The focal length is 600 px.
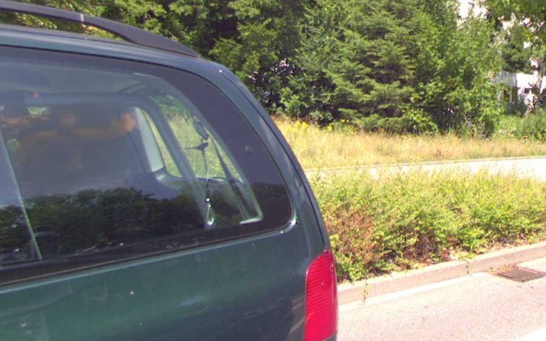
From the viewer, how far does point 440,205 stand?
6.21 metres

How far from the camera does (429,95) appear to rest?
61.2ft

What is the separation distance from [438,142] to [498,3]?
816cm

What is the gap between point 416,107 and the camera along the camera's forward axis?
1938 cm

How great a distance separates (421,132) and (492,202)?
12929 mm

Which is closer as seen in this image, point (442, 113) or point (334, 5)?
point (442, 113)

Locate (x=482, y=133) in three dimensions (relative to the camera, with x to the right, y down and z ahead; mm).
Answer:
(6977, -1133, 19089)

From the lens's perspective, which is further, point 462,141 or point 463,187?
point 462,141

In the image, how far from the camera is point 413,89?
62.7 feet

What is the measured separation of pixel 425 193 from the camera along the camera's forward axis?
5.69 m

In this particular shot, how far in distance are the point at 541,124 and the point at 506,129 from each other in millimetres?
1473

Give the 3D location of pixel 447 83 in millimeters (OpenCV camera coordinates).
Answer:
(5530, -2602, 18243)

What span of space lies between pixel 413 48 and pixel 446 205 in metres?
14.5

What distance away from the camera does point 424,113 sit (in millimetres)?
18956

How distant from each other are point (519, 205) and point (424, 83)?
43.1 feet

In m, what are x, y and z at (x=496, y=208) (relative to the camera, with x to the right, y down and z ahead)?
(2.46, 0.41, 6.34)

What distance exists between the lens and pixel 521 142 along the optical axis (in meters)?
17.2

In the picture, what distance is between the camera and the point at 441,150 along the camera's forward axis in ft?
49.7

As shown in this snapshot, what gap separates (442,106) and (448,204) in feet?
42.5

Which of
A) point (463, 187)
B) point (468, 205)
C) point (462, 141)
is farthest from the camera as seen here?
point (462, 141)

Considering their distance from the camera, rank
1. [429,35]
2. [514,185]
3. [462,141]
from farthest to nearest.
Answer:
[429,35]
[462,141]
[514,185]

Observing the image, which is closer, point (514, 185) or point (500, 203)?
point (500, 203)

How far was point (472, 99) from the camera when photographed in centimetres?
1806
